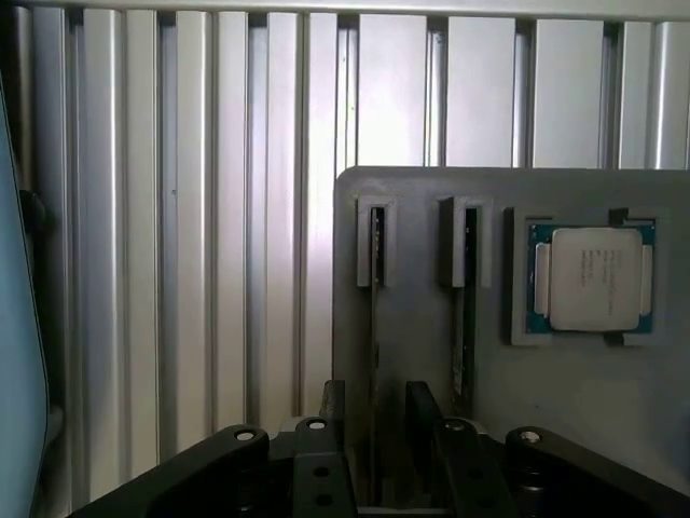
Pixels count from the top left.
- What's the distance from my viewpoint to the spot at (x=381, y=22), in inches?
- About 7.3 inches.
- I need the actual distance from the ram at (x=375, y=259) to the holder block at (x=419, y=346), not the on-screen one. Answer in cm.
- About 4.8 centimeters.
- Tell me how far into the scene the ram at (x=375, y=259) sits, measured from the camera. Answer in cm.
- About 16.6 centimeters.
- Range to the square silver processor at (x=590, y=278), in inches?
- About 6.8 inches.
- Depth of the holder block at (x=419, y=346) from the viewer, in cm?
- About 18.6 centimeters.
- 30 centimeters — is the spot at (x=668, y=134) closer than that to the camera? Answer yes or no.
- Yes.
